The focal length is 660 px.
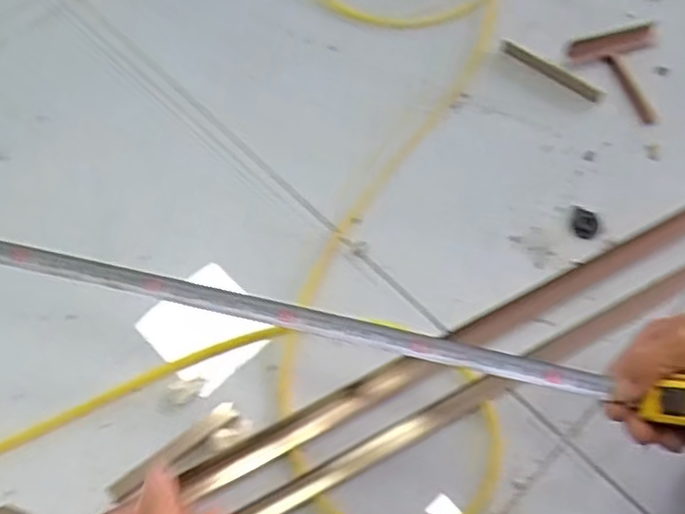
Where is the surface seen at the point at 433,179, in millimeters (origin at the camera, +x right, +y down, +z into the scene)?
(102, -86, 739)

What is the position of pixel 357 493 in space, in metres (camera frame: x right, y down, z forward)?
(0.014, 0.215, 0.599)

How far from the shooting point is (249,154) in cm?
76.4

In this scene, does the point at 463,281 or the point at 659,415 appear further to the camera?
the point at 463,281

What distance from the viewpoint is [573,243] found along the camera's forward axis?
701 mm

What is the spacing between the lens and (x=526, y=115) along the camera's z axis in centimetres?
77.6

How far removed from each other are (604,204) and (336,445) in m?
0.39

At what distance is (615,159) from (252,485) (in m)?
0.53

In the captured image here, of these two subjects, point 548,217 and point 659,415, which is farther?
point 548,217

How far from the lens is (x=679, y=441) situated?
465 millimetres

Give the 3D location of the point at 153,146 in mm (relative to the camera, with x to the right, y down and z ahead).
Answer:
(-212, -124, 741)

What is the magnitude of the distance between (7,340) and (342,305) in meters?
0.33

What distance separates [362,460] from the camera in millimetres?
610

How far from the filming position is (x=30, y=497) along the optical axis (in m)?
0.60

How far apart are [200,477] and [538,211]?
1.441 ft

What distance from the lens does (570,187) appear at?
0.73m

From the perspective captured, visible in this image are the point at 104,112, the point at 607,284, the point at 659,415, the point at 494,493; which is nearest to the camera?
the point at 659,415

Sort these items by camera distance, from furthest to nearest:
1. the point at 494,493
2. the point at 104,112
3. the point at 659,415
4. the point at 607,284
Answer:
the point at 104,112 → the point at 607,284 → the point at 494,493 → the point at 659,415

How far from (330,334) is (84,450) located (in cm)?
29.8

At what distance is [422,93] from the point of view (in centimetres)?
78.3

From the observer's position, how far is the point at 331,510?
0.59 m

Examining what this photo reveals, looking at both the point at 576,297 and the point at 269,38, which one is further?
the point at 269,38

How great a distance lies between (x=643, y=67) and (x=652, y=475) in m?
0.49
